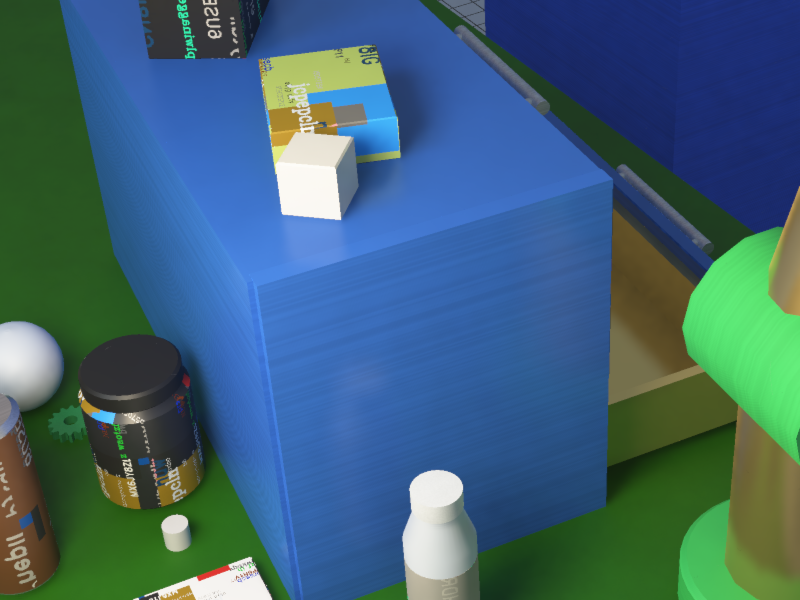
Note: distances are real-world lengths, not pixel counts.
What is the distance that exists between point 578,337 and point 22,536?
1.205 ft

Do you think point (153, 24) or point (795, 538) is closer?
point (795, 538)

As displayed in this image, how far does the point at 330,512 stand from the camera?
91.5cm

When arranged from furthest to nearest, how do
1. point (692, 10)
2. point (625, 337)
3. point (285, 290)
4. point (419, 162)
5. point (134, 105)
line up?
point (692, 10)
point (625, 337)
point (134, 105)
point (419, 162)
point (285, 290)

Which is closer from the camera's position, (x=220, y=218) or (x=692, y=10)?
(x=220, y=218)

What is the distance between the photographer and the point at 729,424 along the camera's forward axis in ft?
3.519

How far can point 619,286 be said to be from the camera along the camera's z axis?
1184 mm

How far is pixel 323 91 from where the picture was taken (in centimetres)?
91.0

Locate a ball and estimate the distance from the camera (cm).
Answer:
(29,364), 109.4 cm

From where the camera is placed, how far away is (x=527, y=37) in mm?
2537

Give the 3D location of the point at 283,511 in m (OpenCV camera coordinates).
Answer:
(-0.069, 0.125, 0.907)

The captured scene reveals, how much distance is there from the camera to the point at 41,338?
110.8 cm

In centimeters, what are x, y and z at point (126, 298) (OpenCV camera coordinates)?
(-22.2, -0.1, 124.1)

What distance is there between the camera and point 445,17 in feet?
5.279

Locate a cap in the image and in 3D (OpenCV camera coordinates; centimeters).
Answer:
(176, 533), at (-14.6, 15.2, 99.8)

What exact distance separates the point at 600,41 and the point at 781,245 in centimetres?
158.6

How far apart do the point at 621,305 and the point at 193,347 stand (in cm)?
33.4

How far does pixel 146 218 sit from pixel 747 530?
0.461 m

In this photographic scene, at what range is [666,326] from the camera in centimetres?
114.0
